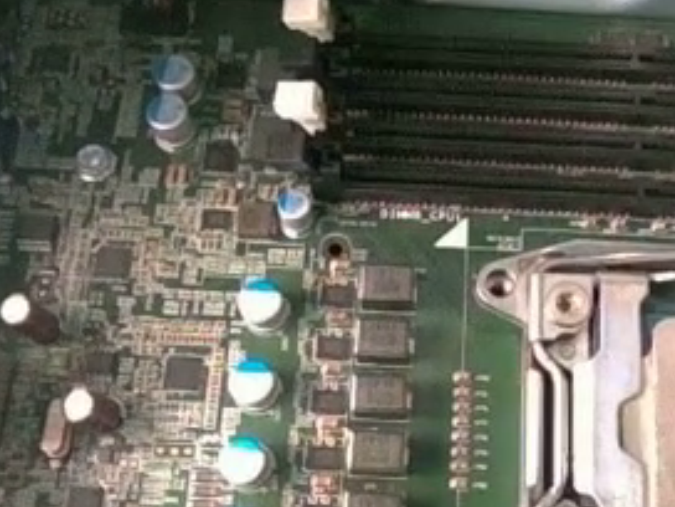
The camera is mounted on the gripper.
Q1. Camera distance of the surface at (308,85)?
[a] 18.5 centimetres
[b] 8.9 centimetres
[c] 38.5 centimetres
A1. [a] 18.5 centimetres

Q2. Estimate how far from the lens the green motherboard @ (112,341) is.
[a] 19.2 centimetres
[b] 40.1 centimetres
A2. [a] 19.2 centimetres

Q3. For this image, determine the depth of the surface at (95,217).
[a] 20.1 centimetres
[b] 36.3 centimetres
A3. [a] 20.1 centimetres

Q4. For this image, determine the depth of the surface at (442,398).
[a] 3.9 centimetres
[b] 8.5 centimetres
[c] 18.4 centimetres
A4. [c] 18.4 centimetres

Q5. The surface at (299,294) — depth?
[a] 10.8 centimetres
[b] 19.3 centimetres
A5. [b] 19.3 centimetres

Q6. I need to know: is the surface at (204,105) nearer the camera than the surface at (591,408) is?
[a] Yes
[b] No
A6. [b] No

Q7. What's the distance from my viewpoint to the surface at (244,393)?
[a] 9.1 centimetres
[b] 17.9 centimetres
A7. [b] 17.9 centimetres

